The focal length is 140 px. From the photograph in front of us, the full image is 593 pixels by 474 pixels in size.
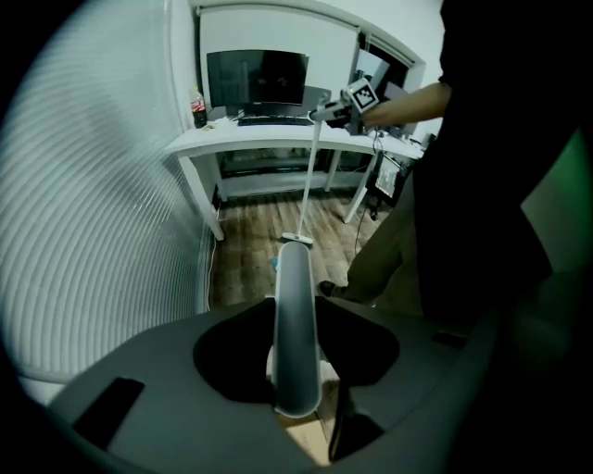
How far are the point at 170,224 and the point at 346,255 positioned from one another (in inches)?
45.78

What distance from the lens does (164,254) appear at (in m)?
0.483

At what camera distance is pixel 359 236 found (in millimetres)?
1194

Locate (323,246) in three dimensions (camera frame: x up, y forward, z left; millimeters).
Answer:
(-100, 1091, -237)

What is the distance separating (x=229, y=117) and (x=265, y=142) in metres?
0.565

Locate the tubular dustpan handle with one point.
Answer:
(295, 324)

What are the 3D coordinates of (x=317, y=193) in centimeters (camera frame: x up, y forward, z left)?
(44.5, 149.1, -25.7)

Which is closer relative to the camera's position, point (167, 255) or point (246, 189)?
point (167, 255)

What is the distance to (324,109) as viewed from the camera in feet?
1.048

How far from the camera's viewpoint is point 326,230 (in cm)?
119.7

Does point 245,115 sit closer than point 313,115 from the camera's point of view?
No

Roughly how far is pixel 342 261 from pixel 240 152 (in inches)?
80.28

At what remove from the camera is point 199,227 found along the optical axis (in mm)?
888

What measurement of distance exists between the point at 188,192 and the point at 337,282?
3.839 feet

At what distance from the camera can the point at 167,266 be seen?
0.486 m

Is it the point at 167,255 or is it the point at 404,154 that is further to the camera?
the point at 404,154

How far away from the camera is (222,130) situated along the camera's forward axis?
21.82 inches

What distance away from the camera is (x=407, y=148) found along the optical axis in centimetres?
87.1
